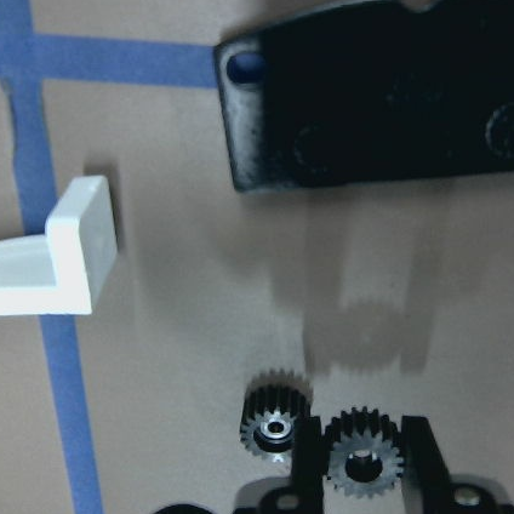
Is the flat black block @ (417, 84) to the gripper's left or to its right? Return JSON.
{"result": "right"}

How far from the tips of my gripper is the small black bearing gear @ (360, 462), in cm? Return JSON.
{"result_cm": 1.4}

